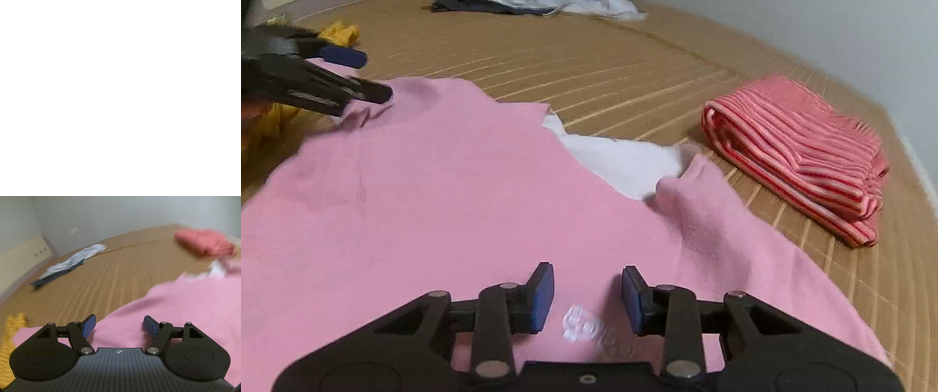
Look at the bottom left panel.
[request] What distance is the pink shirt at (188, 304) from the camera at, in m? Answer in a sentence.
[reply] The estimated depth of the pink shirt at (188, 304) from the camera is 0.157 m.
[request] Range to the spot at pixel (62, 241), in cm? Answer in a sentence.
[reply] The estimated depth of the spot at pixel (62, 241) from the camera is 147.7 cm.
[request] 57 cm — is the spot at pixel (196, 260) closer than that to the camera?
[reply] yes
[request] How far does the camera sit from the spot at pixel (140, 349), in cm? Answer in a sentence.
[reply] Measured from the camera, the spot at pixel (140, 349) is 6.2 cm away.
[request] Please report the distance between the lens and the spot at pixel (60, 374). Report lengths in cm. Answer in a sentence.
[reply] The camera sees the spot at pixel (60, 374) at a depth of 3.9 cm.
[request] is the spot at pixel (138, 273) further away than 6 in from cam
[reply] yes
